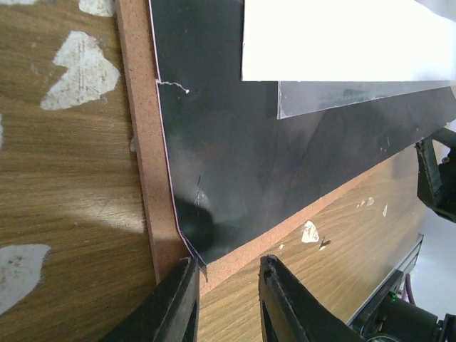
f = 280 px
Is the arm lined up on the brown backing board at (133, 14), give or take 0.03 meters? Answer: no
